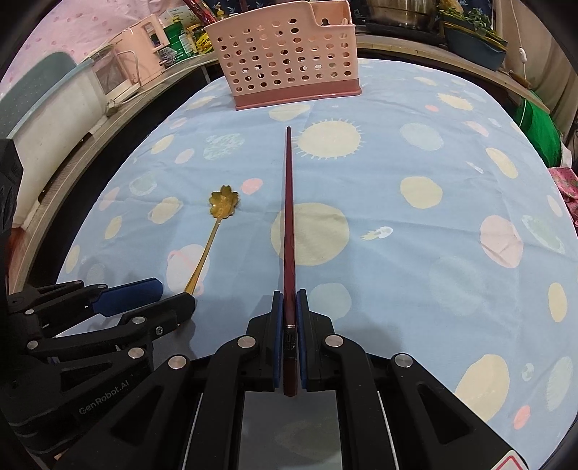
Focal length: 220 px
Report the depth value at pixel x=120, y=119. A rough figure will do.
Answer: 29 centimeters
what is distance of pixel x=426, y=107 to the camera
A rough figure will do.
Answer: 21 centimeters
Is pixel x=242, y=213 in excess of 10 centimeters from the lens? Write 1 for yes and 0 for no.
Answer: 1
What distance separates pixel x=234, y=167 from the camera? A rough figure will do.
Answer: 21 centimeters
What's the length of the vector from pixel x=276, y=67 to pixel x=273, y=425? A rough figure will do.
Answer: 35 centimeters
does pixel x=276, y=67 sit further than 11 centimeters away from the lens
Write 1 for yes and 0 for no.
Answer: 1
